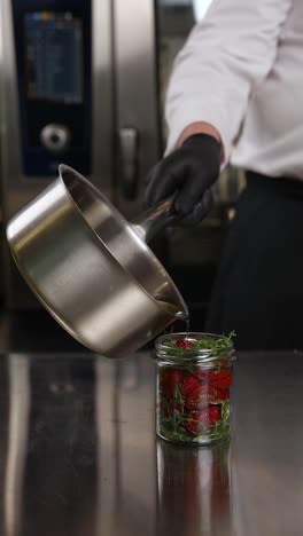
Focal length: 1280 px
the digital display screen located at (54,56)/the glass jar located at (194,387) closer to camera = glass jar
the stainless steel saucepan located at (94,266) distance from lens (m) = 1.30
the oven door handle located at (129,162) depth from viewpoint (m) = 3.09
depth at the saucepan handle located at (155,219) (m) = 1.48
